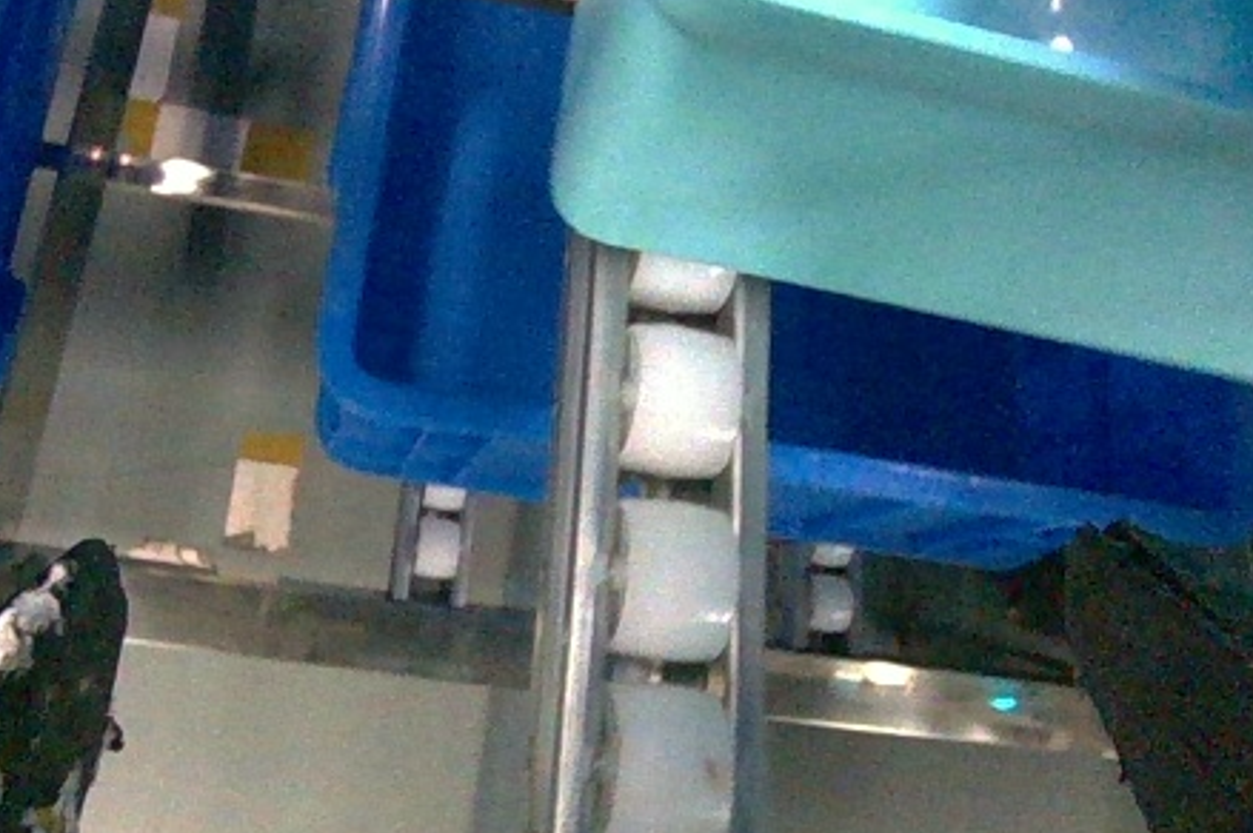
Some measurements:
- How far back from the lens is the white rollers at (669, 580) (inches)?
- 8.8 inches
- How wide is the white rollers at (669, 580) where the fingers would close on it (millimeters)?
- 24 millimeters
